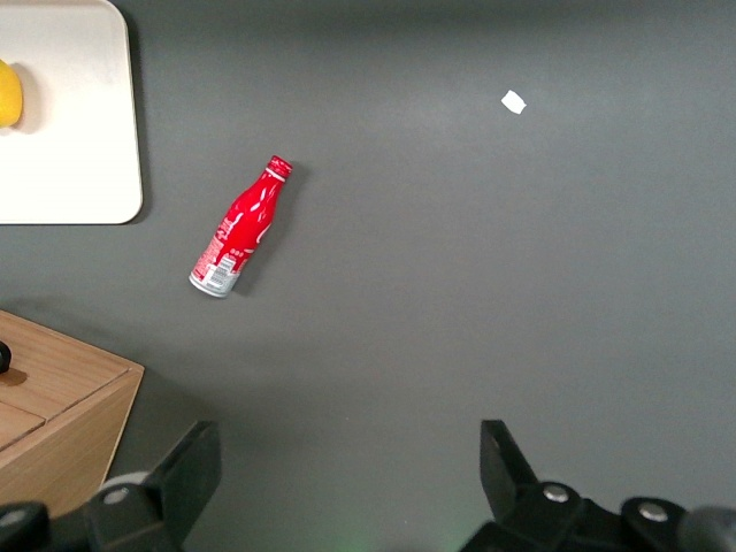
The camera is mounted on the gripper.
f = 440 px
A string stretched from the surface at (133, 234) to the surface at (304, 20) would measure 0.348 m.
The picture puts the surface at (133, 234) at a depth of 0.576 m.
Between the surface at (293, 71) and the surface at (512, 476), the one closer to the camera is the surface at (512, 476).
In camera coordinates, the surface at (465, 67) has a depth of 0.552 m.
